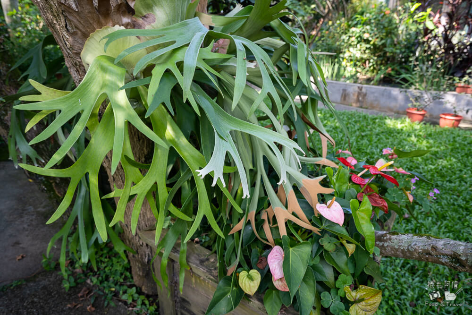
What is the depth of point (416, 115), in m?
3.627
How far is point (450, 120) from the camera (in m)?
3.527
